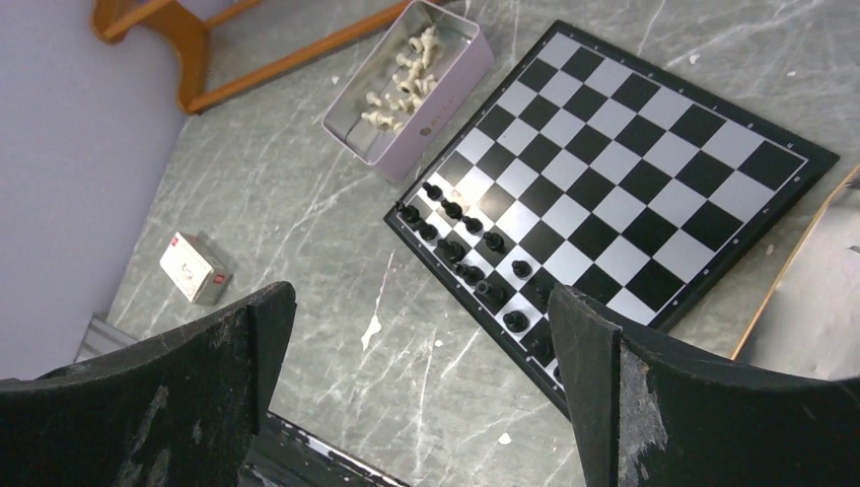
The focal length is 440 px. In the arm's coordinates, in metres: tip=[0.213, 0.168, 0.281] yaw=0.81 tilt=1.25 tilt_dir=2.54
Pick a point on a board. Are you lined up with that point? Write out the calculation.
Board: at (628, 178)
Where the gripper would land, going straight down: (570, 357)
Offset right in the image ≈ 0.067 m
Offset up in the image ≈ 0.148 m
Image right, in the arm's axes = (cos(yaw), sin(yaw)) = (cos(0.81), sin(0.81)) = (0.689, 0.724)
Image up, in the arm's axes = (-sin(yaw), cos(yaw)) = (-0.724, 0.689)
Move = offset right × image right + offset up × image up = 0.067 × (0.689, 0.724) + 0.148 × (-0.724, 0.689) = (-0.061, 0.150) m
Goal = tip + move = (0.213, 0.168) + (-0.061, 0.150) = (0.152, 0.318) m
Distance to move = √((-0.061)² + 0.150²) = 0.162 m
Lined up (within 0.02 m)? 0.162 ≥ 0.02, so no
